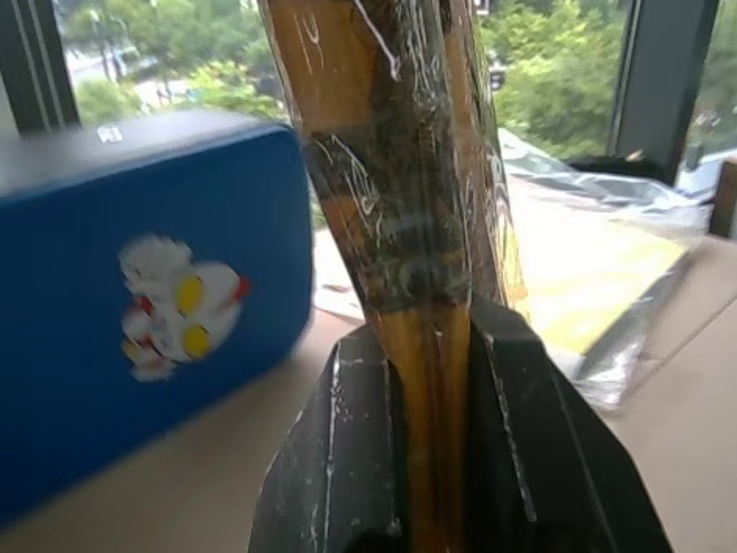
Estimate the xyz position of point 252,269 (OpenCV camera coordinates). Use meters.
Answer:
(-0.067, -0.004, 0.355)

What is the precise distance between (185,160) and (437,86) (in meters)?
0.249

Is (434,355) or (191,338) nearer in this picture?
(434,355)

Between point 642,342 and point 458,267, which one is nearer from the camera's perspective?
point 458,267

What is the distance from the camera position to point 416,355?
0.233 ft

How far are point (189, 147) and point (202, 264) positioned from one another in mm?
62

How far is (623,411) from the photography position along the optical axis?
0.375 meters

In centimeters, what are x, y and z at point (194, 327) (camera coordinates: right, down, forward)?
(-9.6, 2.8, 33.8)

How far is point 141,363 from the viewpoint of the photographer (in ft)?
1.052

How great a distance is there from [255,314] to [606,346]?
0.782 ft

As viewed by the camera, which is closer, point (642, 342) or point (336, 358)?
point (336, 358)

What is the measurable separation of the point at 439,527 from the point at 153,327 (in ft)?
0.890

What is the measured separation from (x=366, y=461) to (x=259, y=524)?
0.043 ft

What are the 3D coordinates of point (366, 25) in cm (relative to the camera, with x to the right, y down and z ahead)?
(0.0, -2.6, 6.5)

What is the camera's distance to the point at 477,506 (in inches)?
2.74

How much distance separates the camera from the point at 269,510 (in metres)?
0.062

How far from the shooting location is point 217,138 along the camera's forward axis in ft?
1.025

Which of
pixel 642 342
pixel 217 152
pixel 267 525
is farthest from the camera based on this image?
pixel 642 342

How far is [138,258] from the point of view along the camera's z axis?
29.6 cm

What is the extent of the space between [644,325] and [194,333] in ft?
1.039

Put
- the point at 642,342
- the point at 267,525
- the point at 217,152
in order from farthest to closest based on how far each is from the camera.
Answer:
the point at 642,342
the point at 217,152
the point at 267,525

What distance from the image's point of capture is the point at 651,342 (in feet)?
1.418

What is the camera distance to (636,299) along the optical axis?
0.465m
